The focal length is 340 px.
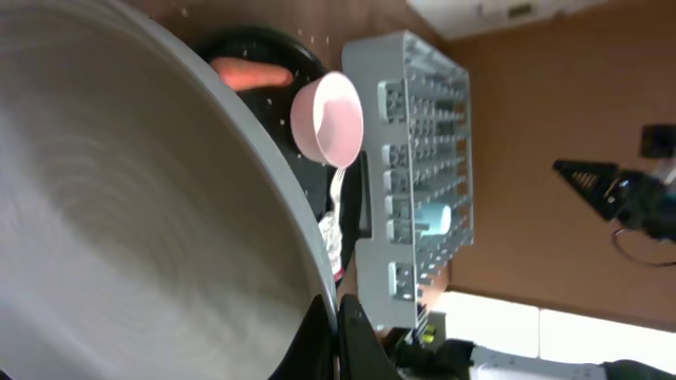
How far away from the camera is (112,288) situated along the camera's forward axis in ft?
0.46

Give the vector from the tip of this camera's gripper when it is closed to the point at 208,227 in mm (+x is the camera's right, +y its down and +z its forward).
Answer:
(-46, -21, 27)

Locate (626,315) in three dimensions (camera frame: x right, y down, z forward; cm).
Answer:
(82.1, 35.5, 96.6)

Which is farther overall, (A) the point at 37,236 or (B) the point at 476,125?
(B) the point at 476,125

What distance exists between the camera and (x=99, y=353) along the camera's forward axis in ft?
0.47

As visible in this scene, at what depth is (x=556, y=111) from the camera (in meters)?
0.99

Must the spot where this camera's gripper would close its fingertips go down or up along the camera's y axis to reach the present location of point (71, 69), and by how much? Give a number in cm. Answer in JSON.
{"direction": "up", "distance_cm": 7.1}

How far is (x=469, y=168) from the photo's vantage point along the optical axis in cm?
91.8

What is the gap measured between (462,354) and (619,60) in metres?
0.88

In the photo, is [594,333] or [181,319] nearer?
[181,319]

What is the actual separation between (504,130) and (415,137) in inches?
21.25

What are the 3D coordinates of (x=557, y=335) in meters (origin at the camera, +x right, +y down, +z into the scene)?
(0.975, 0.645, 1.515)

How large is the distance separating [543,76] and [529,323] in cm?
141.0

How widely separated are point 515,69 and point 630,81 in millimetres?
281

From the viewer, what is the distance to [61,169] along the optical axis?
0.407 feet

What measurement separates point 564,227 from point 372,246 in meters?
0.76

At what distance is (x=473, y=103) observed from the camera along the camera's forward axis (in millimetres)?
1095

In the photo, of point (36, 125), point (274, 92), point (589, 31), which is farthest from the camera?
point (589, 31)

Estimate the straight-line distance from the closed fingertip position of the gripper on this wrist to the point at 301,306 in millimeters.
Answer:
24

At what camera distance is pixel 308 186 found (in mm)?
462

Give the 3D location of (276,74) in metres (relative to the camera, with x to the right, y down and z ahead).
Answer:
(-0.069, -0.128, 0.377)

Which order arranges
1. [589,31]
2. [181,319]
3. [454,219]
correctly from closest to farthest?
1. [181,319]
2. [454,219]
3. [589,31]

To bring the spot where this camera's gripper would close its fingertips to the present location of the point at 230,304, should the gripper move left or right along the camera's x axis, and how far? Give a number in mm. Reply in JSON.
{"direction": "left", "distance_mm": 41}

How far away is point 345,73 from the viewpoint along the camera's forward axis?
54.3 cm

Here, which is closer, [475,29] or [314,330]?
[314,330]

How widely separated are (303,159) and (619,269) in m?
1.02

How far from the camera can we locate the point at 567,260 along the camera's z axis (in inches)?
40.19
